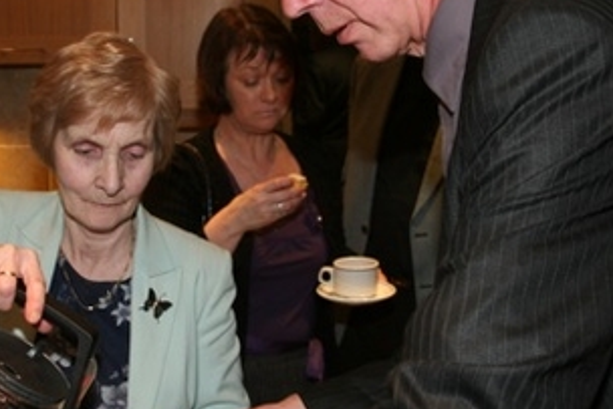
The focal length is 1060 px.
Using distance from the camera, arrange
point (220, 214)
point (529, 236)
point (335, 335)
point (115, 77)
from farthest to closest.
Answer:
point (335, 335) > point (220, 214) > point (115, 77) > point (529, 236)

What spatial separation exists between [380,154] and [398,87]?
187mm

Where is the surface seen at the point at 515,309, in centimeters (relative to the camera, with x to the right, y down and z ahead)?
(15, 7, 75)

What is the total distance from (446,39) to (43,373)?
0.56m

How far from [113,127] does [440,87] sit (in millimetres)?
801

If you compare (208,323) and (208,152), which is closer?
(208,323)

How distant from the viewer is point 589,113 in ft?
2.53

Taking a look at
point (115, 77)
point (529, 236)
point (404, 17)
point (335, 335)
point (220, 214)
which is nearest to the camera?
point (529, 236)

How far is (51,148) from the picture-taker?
1.76 meters

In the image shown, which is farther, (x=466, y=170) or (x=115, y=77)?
(x=115, y=77)

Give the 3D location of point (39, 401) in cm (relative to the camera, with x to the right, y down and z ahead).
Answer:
(-28, 21, 111)

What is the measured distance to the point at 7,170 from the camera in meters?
4.25

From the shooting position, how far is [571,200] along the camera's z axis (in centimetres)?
76

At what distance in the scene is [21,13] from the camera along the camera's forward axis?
3.82 metres

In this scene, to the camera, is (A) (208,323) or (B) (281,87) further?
(B) (281,87)

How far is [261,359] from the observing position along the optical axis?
2.57m

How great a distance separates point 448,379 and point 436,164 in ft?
6.64

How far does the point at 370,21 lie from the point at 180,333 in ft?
2.63

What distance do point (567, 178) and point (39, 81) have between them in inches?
48.1

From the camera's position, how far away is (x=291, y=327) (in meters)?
2.61

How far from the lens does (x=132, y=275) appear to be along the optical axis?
176 centimetres

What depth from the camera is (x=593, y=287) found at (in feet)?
2.52

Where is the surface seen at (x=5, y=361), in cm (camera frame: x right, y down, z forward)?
(-32, 17, 114)
